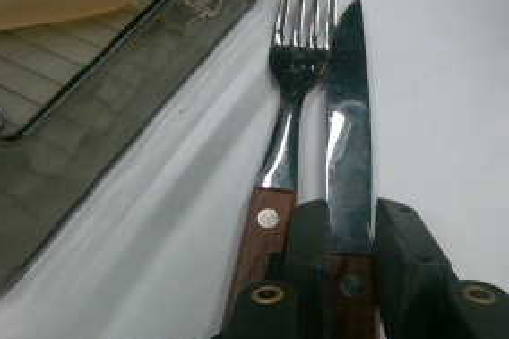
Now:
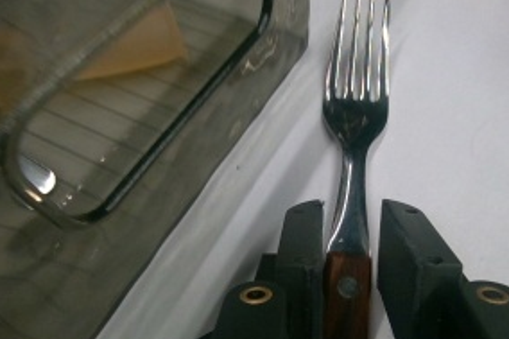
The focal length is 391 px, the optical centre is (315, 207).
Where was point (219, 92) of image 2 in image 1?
[150, 31]
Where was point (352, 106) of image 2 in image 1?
[298, 53]
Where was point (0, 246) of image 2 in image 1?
out of view
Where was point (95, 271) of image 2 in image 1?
[23, 197]
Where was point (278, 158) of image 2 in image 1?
[221, 103]
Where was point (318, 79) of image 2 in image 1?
[267, 28]
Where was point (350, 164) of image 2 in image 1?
[290, 108]
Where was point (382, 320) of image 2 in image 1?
hidden
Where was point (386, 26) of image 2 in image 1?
out of view
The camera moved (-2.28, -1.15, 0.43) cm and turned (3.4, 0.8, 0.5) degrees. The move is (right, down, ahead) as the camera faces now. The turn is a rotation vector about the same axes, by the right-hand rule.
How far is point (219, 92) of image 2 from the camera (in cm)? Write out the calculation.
Match in image 1: (150, 31)
Lens distortion: small
Corrected for the turn = (150, 31) rotated by (-3.4, -0.8, -0.5) degrees = (146, 59)
Shift in x = 146 - 219 = -73 px
Pixels from centre = 146 - 315 = -169 px
Depth = (focal length * move right - pixels from centre * move ahead) / shift = (391 * (-2.28) - (-169) * 0.43) / (-73) = (-891.48 - (-72.67)) / (-73) = -818.81 / (-73) = 11.2 cm
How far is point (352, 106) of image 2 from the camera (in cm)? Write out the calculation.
Match in image 1: (298, 53)
Lens distortion: small
Corrected for the turn = (298, 53) rotated by (-3.4, -0.8, -0.5) degrees = (292, 79)
Shift in x = 292 - 352 = -60 px
Pixels from centre = 292 - 315 = -23 px
Depth = (focal length * move right - pixels from centre * move ahead) / shift = (391 * (-2.28) - (-23) * 0.43) / (-60) = (-891.48 - (-9.89)) / (-60) = -881.59 / (-60) = 14.7 cm
